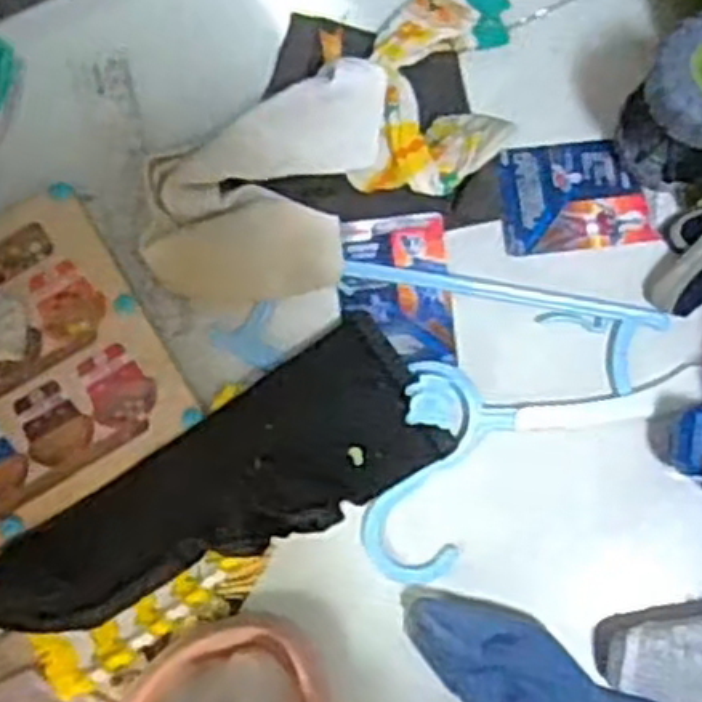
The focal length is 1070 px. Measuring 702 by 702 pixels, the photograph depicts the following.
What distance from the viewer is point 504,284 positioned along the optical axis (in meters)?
0.562

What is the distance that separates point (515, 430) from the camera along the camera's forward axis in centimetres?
55.2

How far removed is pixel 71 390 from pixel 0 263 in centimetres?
7.7

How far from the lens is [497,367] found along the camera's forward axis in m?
0.558

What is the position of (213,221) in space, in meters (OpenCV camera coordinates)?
(-0.068, -0.066, 0.553)

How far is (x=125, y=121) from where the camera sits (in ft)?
1.914

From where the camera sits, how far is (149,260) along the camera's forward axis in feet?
1.830

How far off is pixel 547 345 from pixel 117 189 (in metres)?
0.239

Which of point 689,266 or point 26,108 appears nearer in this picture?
point 689,266

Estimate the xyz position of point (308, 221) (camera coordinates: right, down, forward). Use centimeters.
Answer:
(-2.1, -6.6, 55.4)

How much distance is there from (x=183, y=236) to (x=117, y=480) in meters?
0.126

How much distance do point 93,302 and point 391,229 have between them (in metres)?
0.156

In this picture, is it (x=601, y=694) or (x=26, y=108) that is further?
(x=26, y=108)

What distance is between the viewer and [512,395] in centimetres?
55.5

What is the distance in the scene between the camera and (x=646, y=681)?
1.702ft

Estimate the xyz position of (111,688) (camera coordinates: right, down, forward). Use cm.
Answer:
(-11.6, 16.6, 55.4)

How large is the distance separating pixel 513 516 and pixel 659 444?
8.5 cm

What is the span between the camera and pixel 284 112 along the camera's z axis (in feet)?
1.773

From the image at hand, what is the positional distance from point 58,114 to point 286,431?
0.210 meters

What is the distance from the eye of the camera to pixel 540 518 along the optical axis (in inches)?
21.95
